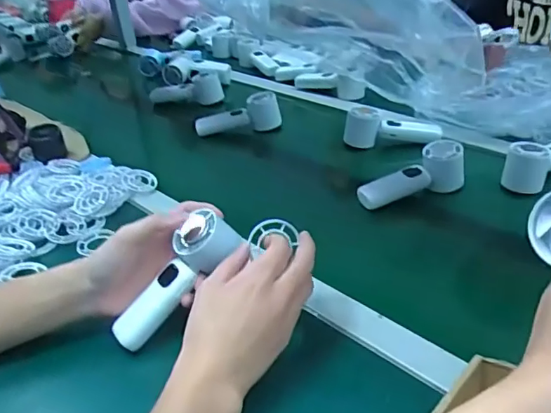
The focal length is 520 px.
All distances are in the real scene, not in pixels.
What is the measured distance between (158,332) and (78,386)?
0.13 m

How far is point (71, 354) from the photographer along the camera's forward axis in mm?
570

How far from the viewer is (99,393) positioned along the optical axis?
23.13 inches

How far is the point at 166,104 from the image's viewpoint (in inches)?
46.70

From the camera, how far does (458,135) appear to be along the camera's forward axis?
850mm

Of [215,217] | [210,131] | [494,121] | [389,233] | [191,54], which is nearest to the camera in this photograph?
[215,217]

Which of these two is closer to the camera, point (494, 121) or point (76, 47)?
point (494, 121)

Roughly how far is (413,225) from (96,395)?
45.1cm

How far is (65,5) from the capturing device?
6.288ft

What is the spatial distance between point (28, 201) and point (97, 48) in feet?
3.47

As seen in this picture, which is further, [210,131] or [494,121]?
[210,131]

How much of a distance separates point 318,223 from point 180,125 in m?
0.73

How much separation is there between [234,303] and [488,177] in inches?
18.88

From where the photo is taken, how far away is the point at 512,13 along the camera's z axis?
3.479 ft

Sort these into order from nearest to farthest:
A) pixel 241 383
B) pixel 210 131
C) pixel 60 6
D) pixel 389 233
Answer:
1. pixel 241 383
2. pixel 389 233
3. pixel 210 131
4. pixel 60 6

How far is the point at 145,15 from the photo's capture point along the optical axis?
1.54 metres

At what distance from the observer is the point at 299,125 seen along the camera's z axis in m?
0.99

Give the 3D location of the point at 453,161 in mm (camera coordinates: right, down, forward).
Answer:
(246, -62, 715)

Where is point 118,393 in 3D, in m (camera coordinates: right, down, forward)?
(-0.180, 0.215, 0.597)

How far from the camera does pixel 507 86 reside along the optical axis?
963 mm

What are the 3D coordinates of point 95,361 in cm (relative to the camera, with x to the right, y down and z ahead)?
(-20.2, 17.4, 58.3)

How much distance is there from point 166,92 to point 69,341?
2.292ft

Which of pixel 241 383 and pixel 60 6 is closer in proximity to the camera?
pixel 241 383
